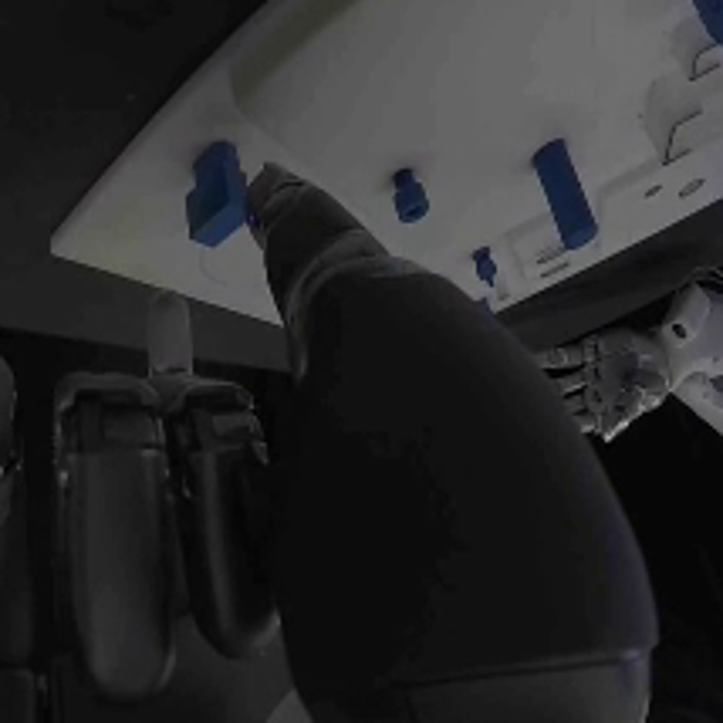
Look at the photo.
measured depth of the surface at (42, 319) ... 221mm
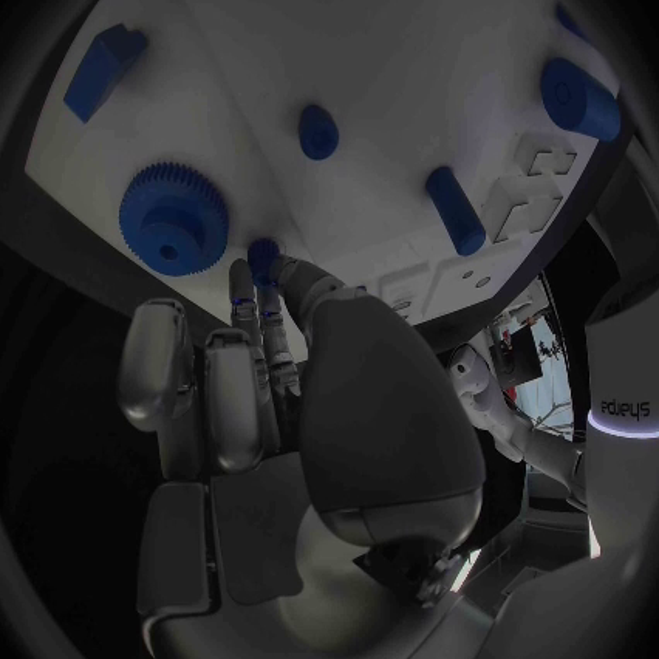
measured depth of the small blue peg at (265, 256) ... 126mm
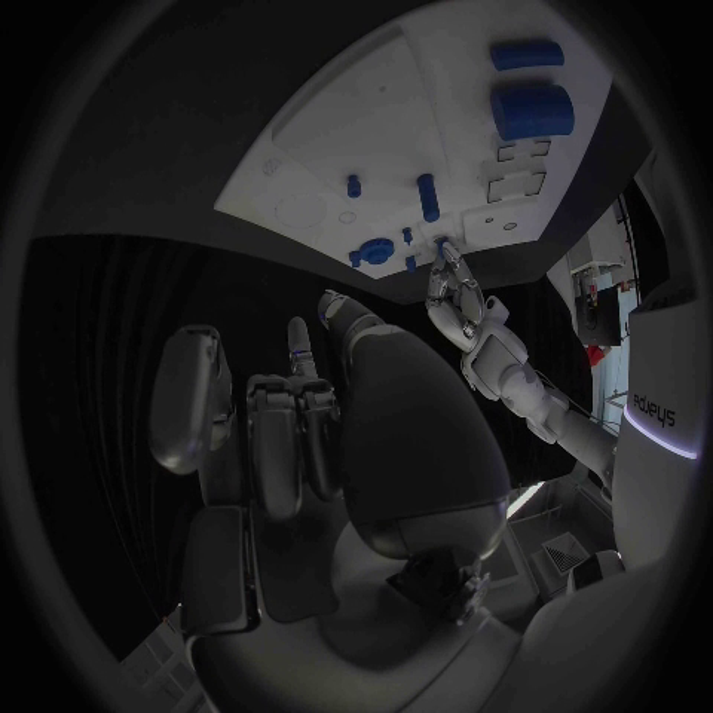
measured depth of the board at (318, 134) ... 112mm
